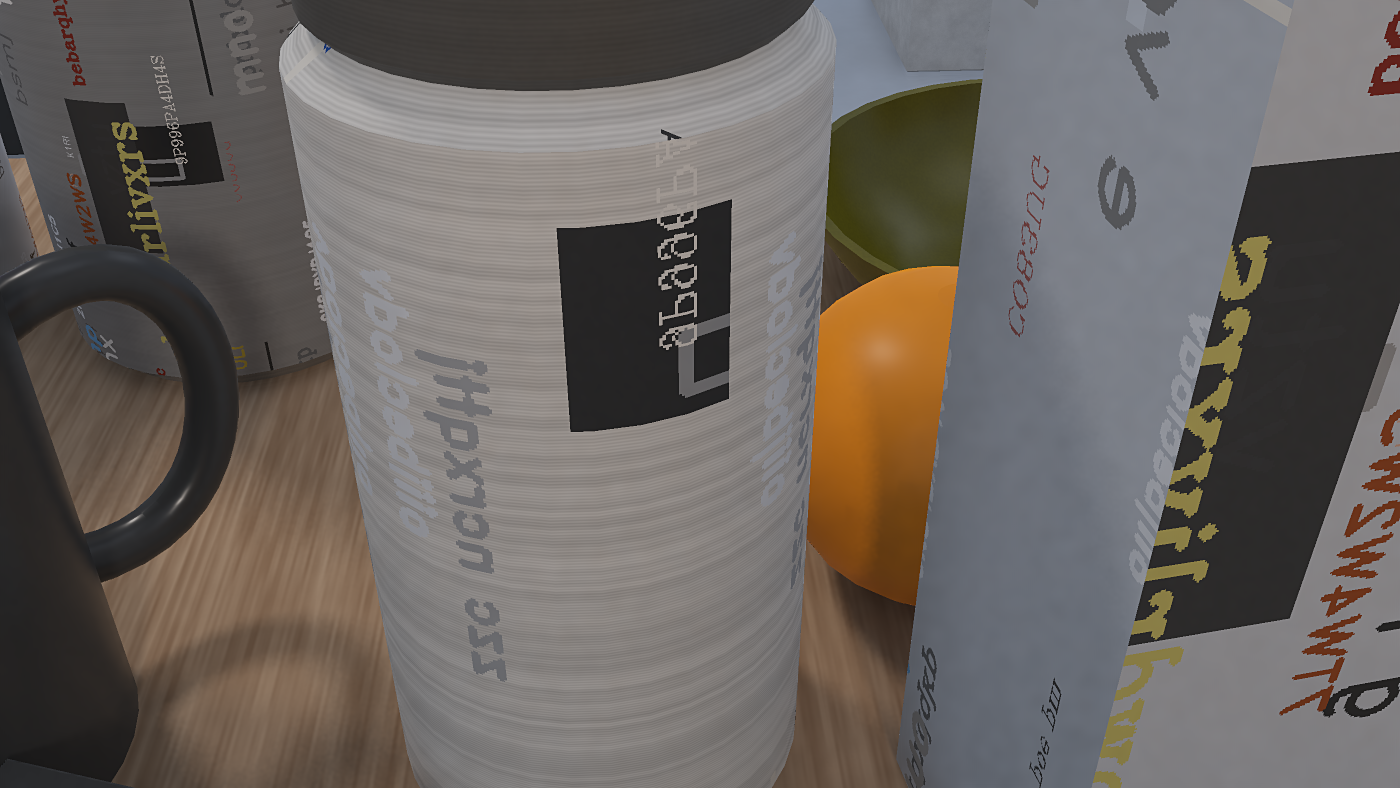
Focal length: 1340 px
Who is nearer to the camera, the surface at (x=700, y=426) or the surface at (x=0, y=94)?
surface at (x=700, y=426)
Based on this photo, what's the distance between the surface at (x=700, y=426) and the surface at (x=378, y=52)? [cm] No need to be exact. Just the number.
6
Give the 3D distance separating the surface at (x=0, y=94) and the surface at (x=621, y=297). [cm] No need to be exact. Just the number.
277
